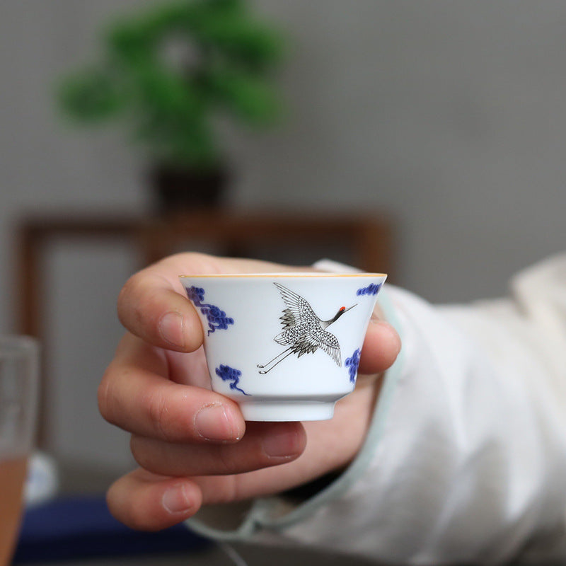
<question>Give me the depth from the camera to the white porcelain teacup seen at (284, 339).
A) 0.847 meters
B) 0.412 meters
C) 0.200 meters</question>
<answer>B</answer>
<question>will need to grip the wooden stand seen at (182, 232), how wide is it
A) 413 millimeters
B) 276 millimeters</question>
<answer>A</answer>
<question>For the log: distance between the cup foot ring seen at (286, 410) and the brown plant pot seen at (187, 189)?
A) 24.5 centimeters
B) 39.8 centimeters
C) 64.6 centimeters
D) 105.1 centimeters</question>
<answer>D</answer>
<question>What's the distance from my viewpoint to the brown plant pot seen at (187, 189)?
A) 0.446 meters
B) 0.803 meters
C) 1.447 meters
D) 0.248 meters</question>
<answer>C</answer>
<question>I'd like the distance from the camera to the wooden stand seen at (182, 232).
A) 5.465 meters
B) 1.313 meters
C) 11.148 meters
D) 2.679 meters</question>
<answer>B</answer>
